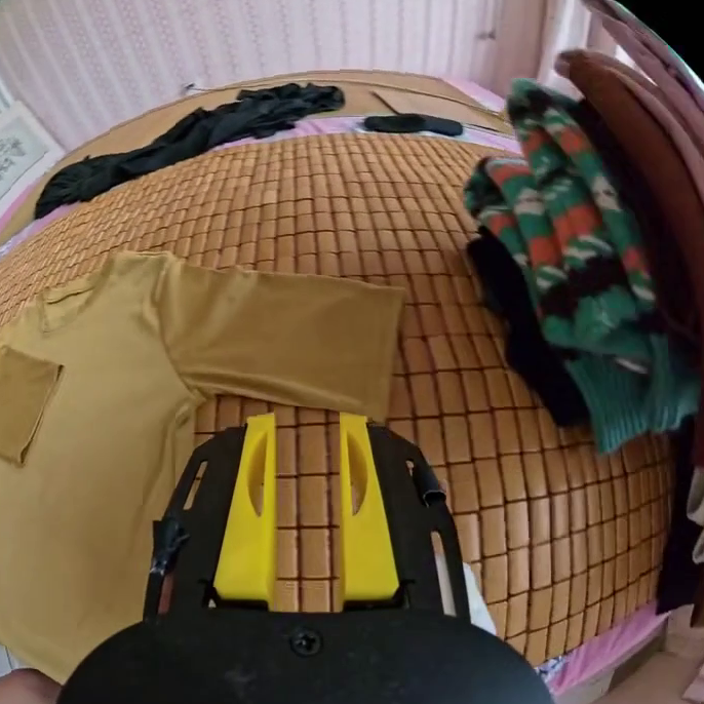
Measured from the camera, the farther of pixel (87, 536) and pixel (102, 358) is pixel (102, 358).
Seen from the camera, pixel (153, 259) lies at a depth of 0.180 metres.
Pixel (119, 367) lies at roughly 0.135 metres from the camera.
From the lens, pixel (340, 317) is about 0.159 metres away.
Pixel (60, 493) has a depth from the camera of 0.089 metres.
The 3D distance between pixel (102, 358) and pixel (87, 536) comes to 0.108 metres.
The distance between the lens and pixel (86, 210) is 0.238 metres.
